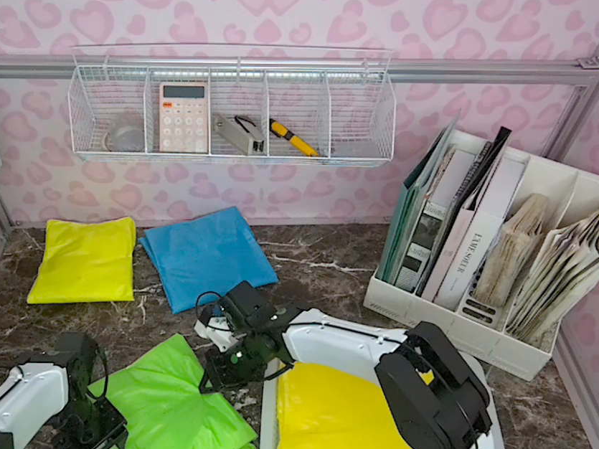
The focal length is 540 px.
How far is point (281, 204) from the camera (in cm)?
124.0
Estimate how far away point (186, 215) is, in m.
1.258
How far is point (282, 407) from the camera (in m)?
0.858
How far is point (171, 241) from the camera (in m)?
1.173
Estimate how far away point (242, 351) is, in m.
0.851
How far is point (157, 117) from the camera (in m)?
0.971
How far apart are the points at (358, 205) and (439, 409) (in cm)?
74.0
